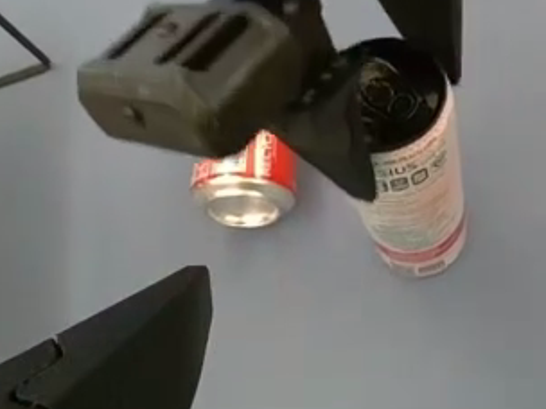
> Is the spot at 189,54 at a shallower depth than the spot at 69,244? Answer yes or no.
Yes.
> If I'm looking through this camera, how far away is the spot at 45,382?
Approximately 67 mm.
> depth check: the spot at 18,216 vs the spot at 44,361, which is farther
The spot at 18,216.
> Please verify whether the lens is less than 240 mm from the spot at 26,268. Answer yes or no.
No.
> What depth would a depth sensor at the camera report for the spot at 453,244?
Approximately 308 mm.
